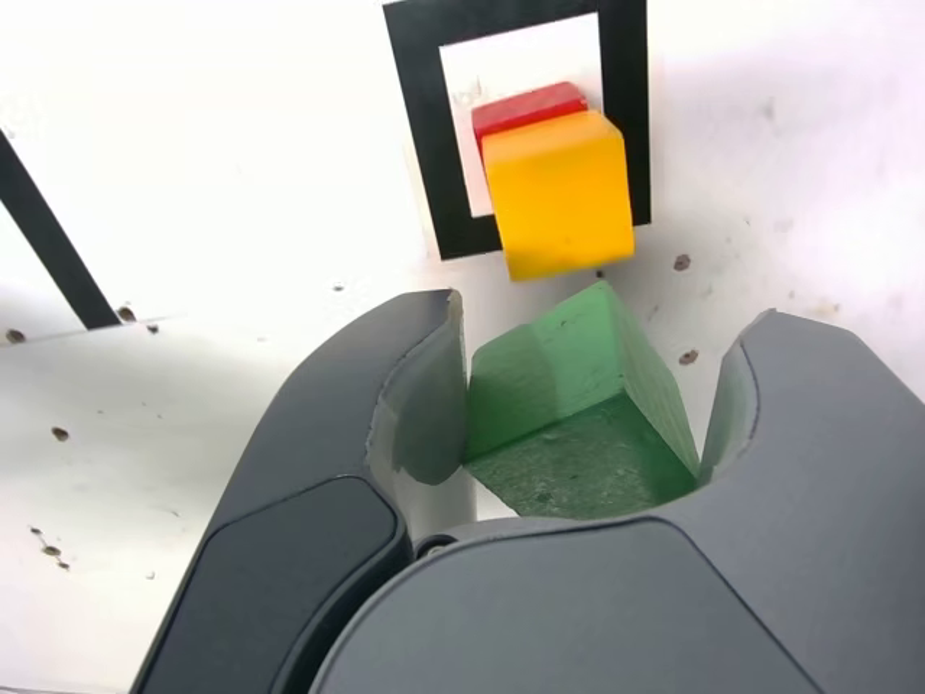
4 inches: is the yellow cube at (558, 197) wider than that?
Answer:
Nope.
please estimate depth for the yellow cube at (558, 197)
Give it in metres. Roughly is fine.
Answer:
0.17 metres.
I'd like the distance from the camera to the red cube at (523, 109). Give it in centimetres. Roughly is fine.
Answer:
20 centimetres.
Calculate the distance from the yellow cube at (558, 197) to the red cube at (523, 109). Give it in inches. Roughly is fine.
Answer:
2 inches.
